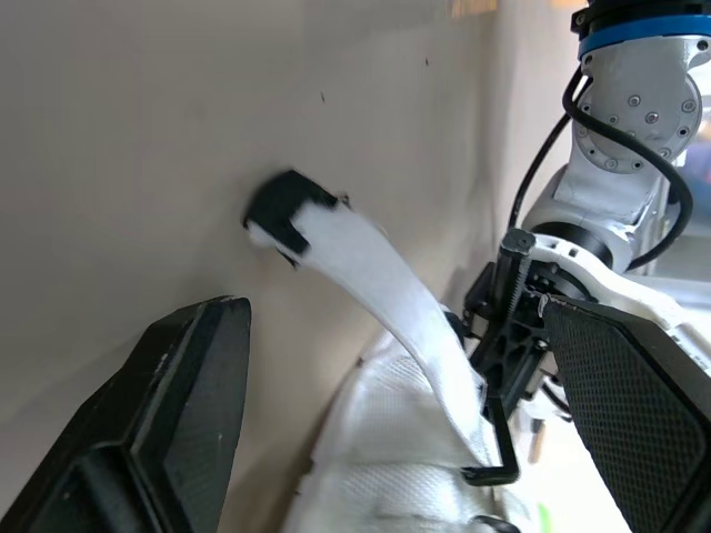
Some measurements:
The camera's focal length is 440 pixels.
depth at the surface at (x=149, y=398): 6.2 centimeters
Euclidean the surface at (x=117, y=54)–the surface at (x=544, y=205): 22.5 centimeters
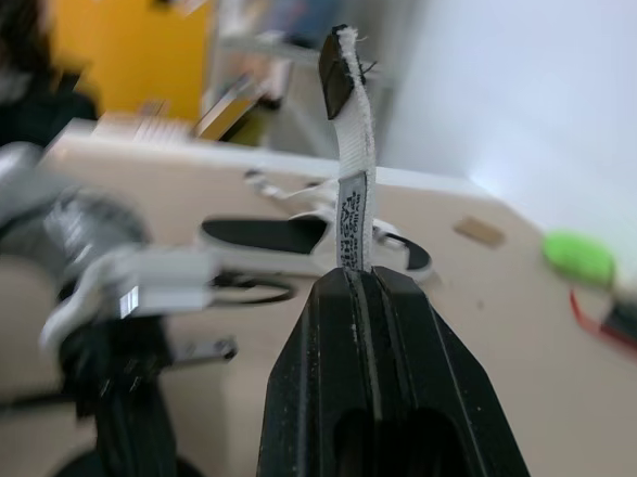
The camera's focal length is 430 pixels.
depth at the surface at (x=256, y=202): 57.8 centimeters
Euclidean the surface at (x=626, y=262)–the surface at (x=162, y=318): 60.8 centimeters
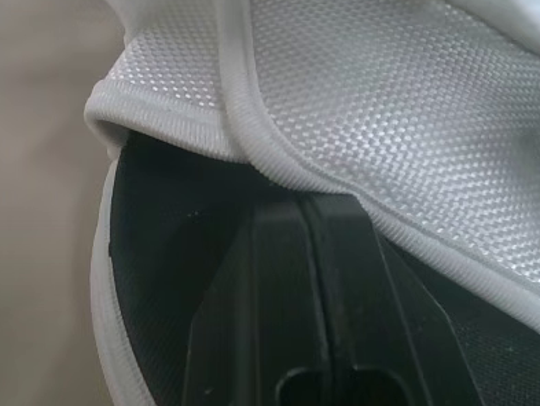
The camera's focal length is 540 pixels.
depth at the surface at (x=333, y=141): 8.8 centimeters
Euclidean the surface at (x=482, y=41)–the surface at (x=309, y=292): 6.3 centimeters
